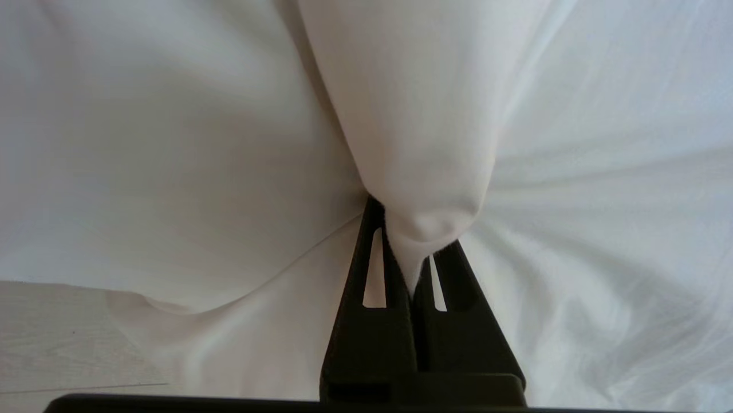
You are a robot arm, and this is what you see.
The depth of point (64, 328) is 52.5 cm.
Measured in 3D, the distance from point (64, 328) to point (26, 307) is 5.4 cm.
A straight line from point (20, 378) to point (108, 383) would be 10.3 cm long.
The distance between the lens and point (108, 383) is 55.1 cm.
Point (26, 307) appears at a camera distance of 50.6 cm.
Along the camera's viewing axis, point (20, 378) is 51.0 cm out.
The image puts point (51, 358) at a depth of 52.2 cm.
